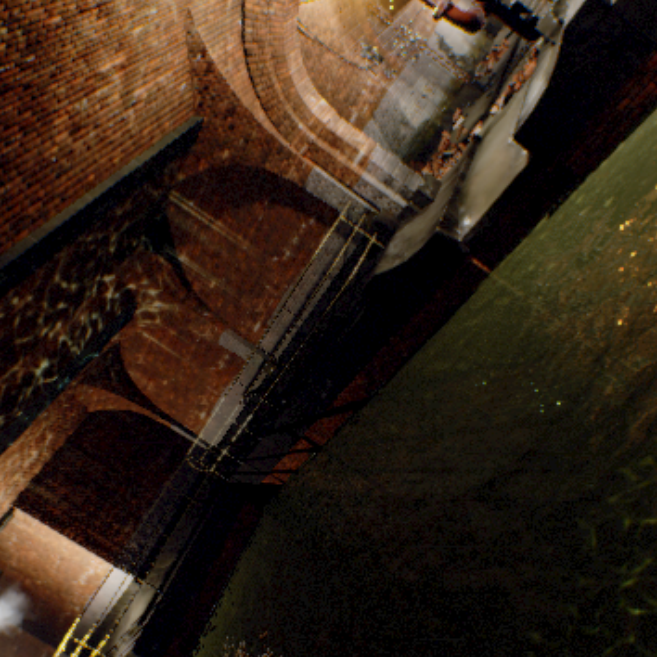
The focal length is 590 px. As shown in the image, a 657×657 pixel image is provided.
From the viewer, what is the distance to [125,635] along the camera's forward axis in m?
13.7

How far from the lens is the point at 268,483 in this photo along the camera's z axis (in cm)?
1501

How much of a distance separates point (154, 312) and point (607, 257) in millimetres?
10141

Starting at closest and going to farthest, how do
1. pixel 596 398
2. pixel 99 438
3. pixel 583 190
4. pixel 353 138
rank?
pixel 583 190, pixel 596 398, pixel 353 138, pixel 99 438

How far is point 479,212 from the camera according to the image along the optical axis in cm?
985

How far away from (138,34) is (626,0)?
5873 mm

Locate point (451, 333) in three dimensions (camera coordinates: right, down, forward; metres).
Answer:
(2.15, 0.17, 10.86)

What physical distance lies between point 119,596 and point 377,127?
48.6 ft

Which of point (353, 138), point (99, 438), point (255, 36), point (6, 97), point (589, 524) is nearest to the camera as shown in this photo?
point (6, 97)

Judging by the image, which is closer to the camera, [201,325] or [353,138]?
[353,138]

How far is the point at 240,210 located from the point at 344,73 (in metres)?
5.24

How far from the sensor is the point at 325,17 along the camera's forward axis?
15.3m

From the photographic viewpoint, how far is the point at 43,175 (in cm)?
752

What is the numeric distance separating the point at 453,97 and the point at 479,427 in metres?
10.7

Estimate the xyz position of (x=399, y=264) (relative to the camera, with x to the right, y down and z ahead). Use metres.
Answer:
(1.15, -0.97, 10.34)

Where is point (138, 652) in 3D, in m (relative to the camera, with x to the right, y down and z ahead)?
(-4.10, 6.96, 11.52)

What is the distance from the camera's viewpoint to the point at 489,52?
22.1 metres

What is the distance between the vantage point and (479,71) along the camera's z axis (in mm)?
20376

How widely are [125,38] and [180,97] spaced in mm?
2348

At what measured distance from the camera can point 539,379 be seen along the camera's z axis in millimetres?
10839

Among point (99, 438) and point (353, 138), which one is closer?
point (353, 138)

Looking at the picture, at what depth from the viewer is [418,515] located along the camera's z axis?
45.5 ft

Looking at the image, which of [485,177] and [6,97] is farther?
[485,177]
